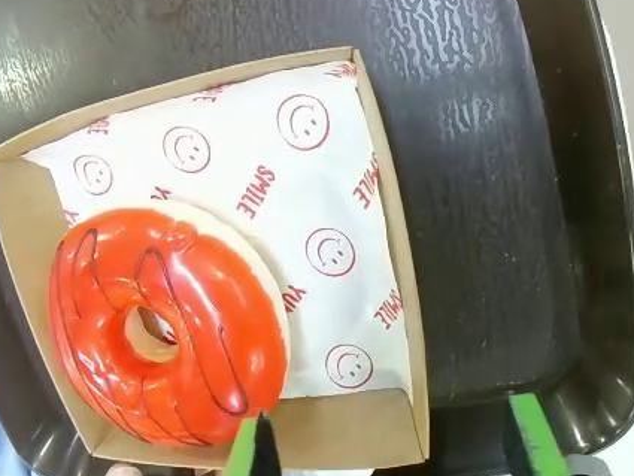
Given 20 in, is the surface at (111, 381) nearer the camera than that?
yes

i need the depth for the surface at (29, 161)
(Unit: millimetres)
The depth is 189 mm.

